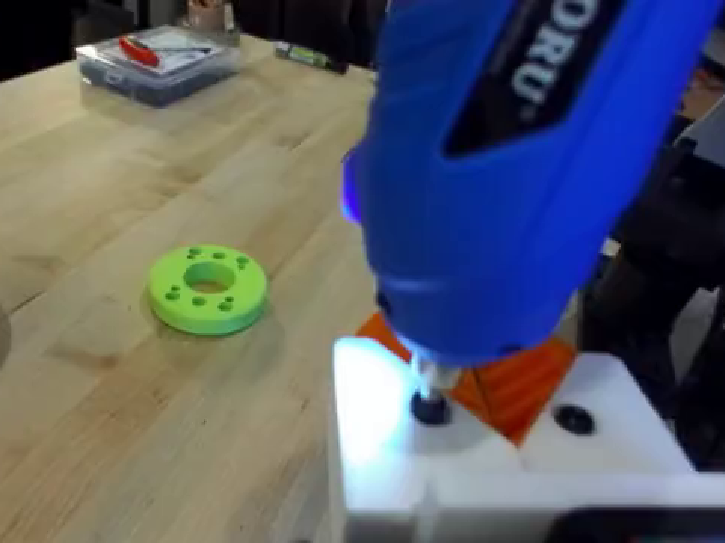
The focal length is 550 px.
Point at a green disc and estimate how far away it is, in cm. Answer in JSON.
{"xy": [207, 279], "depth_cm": 43.2}
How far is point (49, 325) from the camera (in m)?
0.38
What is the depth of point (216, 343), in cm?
38.6
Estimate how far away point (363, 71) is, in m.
0.93
